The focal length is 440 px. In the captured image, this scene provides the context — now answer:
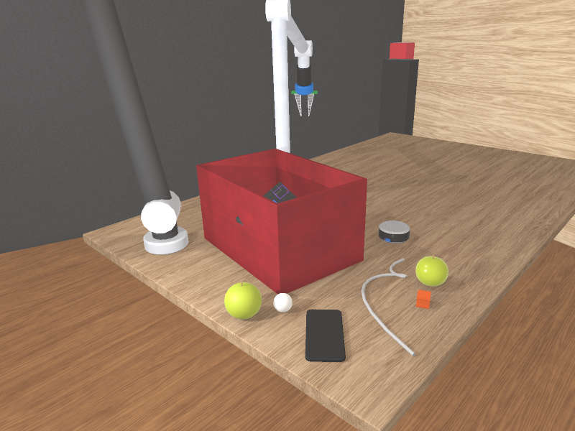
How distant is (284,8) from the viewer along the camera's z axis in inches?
48.54

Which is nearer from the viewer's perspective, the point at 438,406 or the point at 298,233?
the point at 298,233

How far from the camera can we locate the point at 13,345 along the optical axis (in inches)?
85.80

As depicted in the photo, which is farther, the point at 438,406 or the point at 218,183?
the point at 438,406

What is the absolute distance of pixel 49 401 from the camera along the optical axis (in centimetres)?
184.3

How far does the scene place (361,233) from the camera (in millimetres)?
1078

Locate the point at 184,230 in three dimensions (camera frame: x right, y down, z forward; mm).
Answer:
(-291, 42, 1232)

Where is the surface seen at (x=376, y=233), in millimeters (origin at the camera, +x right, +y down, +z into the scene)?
(258, 53, 1257)

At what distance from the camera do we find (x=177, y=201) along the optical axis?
1.201m

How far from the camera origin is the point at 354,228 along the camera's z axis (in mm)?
1055

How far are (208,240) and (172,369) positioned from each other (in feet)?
3.381

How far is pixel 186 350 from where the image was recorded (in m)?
2.110

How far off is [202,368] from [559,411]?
1492 mm

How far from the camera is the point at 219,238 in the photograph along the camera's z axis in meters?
1.172

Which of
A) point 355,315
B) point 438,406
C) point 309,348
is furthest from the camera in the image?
point 438,406

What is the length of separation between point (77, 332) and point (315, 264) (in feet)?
5.815

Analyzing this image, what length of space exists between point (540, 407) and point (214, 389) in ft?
4.371
